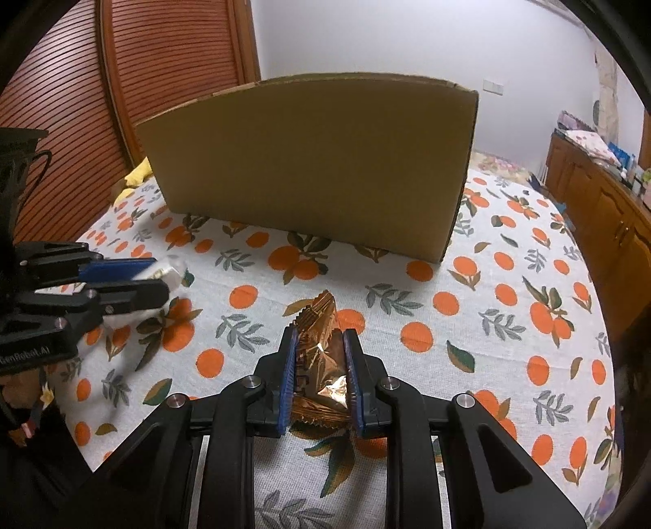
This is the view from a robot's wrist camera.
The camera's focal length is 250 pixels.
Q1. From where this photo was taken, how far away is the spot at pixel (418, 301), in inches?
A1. About 6.0in.

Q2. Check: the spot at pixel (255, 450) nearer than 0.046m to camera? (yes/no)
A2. No

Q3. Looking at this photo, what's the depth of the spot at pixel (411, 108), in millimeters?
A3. The camera is 103mm from the spot at pixel (411, 108).

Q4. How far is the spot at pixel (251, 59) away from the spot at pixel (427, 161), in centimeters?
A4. My estimate is 230.4cm.

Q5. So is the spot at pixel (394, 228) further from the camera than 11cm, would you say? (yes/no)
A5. Yes

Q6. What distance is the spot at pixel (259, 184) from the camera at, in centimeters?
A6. Its depth is about 18.6cm.

